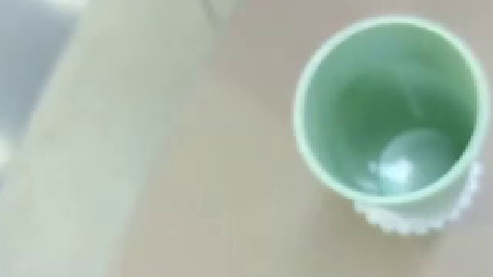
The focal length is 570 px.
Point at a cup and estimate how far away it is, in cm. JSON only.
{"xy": [392, 108], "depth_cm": 34.7}
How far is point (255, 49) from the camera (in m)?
0.45
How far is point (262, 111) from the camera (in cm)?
44.5
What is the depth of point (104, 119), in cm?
158.1
